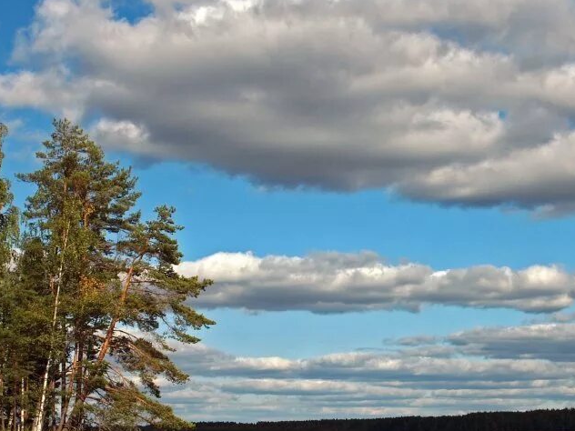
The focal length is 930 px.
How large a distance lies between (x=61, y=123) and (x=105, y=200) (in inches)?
152

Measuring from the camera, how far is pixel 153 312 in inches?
1625

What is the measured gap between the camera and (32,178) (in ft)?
143

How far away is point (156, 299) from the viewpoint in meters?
41.5

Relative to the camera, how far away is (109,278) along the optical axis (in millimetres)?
41239

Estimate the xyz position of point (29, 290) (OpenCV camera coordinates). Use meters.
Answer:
(-10.93, 3.28, 41.12)

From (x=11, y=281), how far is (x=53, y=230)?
4810 millimetres

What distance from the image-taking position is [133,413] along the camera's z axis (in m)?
40.0

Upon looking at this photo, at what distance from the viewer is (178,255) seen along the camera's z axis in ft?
139

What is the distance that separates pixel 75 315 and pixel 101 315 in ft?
6.30

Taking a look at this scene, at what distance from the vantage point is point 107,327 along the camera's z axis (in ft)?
135

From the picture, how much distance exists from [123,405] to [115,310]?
409cm

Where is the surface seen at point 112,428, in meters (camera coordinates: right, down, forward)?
(-7.57, 9.29, 40.81)

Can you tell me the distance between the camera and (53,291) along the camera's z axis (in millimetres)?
41582

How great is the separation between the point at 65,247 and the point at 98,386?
611 cm

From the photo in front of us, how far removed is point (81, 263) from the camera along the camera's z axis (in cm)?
4092

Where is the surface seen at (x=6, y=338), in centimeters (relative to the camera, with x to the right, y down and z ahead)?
(-1199, 537, 4131)

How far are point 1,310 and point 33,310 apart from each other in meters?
4.01
